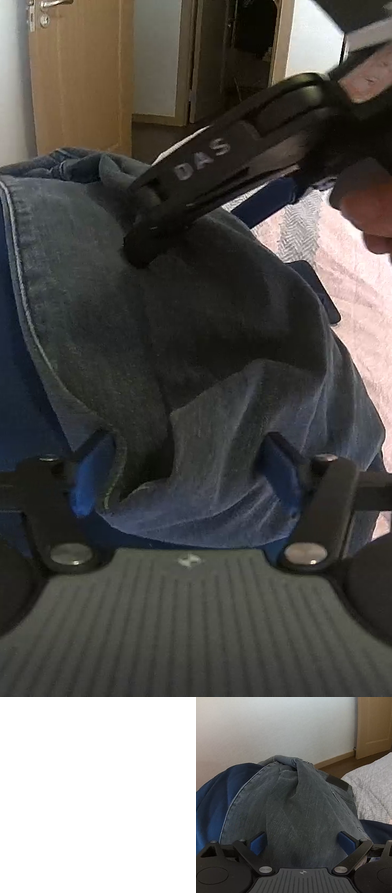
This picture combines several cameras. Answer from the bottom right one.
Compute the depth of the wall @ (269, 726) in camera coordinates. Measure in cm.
Somewhere near 93.2cm.
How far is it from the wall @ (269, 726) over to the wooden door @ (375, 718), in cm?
Roughly 119.8cm.
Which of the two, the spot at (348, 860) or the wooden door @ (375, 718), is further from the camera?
That would be the wooden door @ (375, 718).
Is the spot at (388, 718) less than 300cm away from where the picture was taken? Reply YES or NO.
YES.
